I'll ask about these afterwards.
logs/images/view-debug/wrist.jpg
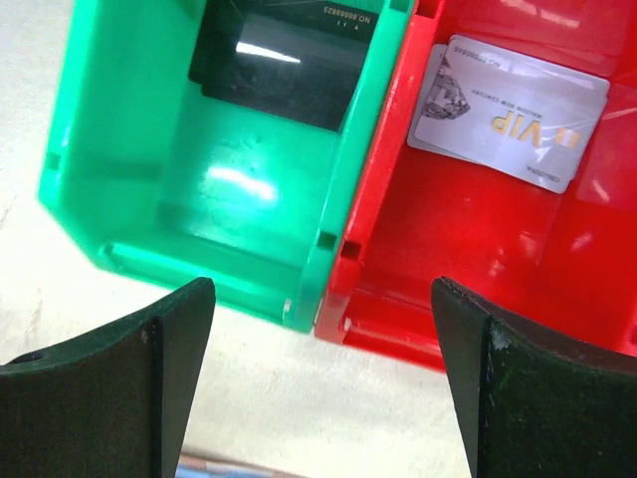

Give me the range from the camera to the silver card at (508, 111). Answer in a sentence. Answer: From the lens, the silver card at (508, 111) is about 203 mm away.
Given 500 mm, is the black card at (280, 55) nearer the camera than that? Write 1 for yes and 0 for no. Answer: 1
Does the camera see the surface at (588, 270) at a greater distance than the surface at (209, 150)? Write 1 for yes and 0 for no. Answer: 0
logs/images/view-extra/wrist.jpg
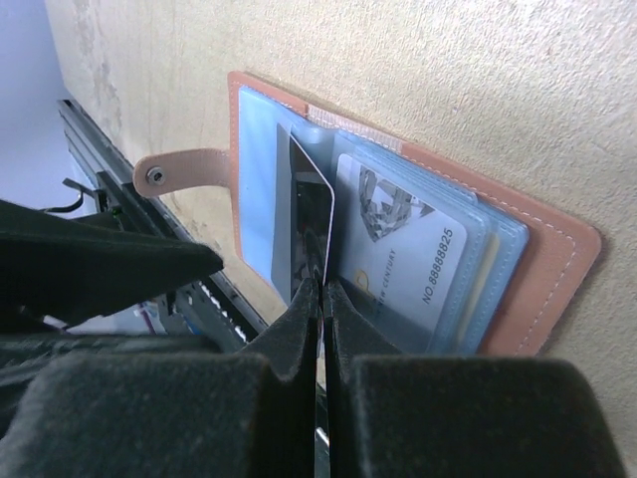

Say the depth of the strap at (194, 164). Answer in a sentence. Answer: The range from the camera to the strap at (194, 164) is 199 mm.
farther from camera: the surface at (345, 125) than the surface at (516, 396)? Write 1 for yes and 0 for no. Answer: 1
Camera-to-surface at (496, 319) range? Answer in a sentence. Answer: The picture puts the surface at (496, 319) at a depth of 103 mm.
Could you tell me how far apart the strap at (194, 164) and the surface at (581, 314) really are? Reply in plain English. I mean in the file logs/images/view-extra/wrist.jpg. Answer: Straight-line distance, the strap at (194, 164) to the surface at (581, 314): 176 mm.
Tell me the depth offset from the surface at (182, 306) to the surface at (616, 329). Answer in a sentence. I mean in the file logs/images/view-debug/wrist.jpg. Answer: The front-to-back separation from the surface at (182, 306) back to the surface at (616, 329) is 44 mm.
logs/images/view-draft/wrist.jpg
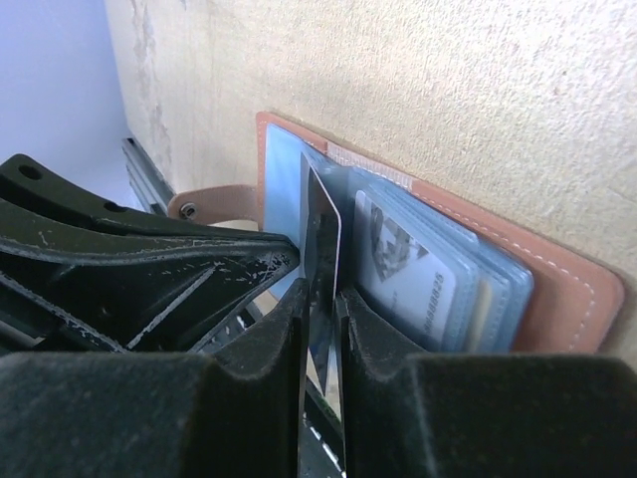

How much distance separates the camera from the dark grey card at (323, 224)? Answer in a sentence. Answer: Relative to the camera, the dark grey card at (323, 224) sits at a depth of 138 mm.
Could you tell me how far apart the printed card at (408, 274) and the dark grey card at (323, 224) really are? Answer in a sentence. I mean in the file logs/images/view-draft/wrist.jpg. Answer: The printed card at (408, 274) and the dark grey card at (323, 224) sit about 43 mm from each other.
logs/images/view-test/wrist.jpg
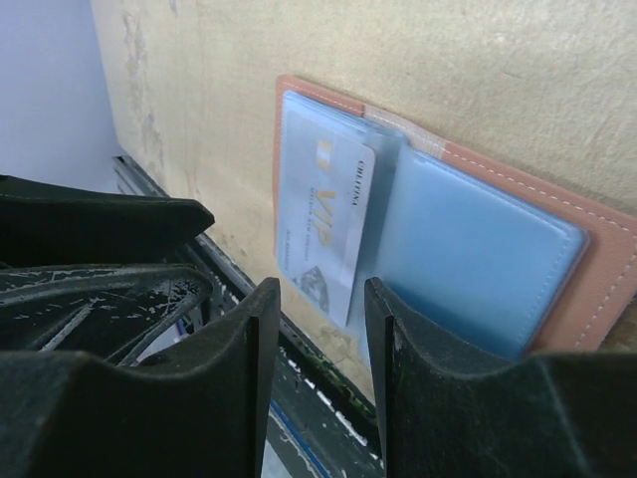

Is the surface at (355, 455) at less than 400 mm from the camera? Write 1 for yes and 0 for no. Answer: 1
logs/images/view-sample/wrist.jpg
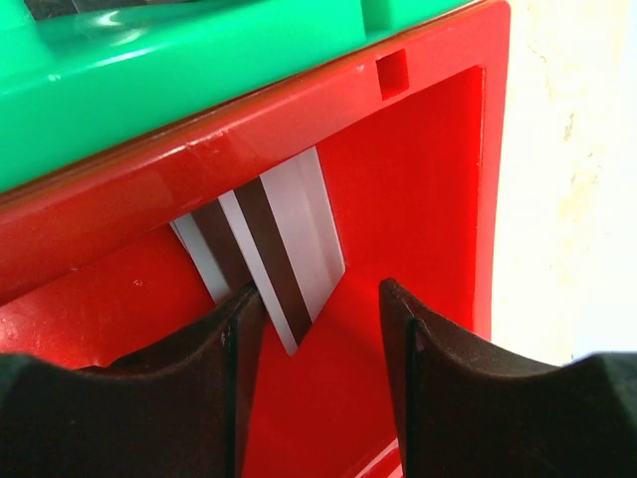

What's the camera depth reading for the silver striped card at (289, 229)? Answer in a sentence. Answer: Along the camera's viewing axis, the silver striped card at (289, 229) is 152 mm out.
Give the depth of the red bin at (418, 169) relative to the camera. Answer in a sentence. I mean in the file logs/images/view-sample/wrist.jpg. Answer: The picture puts the red bin at (418, 169) at a depth of 108 mm.
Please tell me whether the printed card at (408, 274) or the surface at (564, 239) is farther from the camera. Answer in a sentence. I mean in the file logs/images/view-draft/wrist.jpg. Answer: Of the printed card at (408, 274) and the surface at (564, 239), the one sitting further away is the printed card at (408, 274).
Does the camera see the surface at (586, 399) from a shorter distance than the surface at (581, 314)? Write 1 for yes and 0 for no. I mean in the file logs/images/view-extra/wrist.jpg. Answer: 1
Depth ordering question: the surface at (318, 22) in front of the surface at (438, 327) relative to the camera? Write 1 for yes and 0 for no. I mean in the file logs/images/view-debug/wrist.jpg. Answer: 0
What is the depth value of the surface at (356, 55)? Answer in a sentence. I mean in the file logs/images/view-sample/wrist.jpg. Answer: The surface at (356, 55) has a depth from the camera of 65 mm.
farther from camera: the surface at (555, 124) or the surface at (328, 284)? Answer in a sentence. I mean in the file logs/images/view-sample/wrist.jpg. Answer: Given the surface at (555, 124) and the surface at (328, 284), the farther one from the lens is the surface at (555, 124).
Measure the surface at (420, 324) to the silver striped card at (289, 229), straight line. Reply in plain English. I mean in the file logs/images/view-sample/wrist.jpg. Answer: Straight-line distance, the surface at (420, 324) to the silver striped card at (289, 229): 71 mm.
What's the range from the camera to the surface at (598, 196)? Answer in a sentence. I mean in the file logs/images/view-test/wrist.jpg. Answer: From where the picture was taken, the surface at (598, 196) is about 93 mm away.
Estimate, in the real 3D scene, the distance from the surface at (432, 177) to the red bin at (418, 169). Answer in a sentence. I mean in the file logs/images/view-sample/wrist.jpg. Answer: The real-world distance between the surface at (432, 177) and the red bin at (418, 169) is approximately 5 mm.
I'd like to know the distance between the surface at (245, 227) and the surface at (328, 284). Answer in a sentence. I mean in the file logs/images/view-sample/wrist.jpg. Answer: The vector from the surface at (245, 227) to the surface at (328, 284) has a length of 55 mm.
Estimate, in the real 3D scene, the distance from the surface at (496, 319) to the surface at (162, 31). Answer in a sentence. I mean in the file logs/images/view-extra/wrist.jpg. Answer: The actual distance between the surface at (496, 319) and the surface at (162, 31) is close to 239 mm.
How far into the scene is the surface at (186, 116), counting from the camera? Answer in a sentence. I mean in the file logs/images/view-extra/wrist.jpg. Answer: The camera is separated from the surface at (186, 116) by 237 mm.
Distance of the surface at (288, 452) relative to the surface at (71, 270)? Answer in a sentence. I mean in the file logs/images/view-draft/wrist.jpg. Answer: Between the surface at (71, 270) and the surface at (288, 452), the distance is 118 mm.
